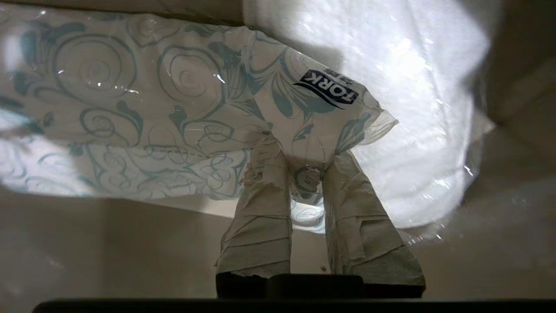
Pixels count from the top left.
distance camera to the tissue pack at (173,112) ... 176 millimeters.
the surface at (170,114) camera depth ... 177 millimeters.
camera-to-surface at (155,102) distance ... 174 millimeters.
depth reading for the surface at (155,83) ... 169 millimeters.
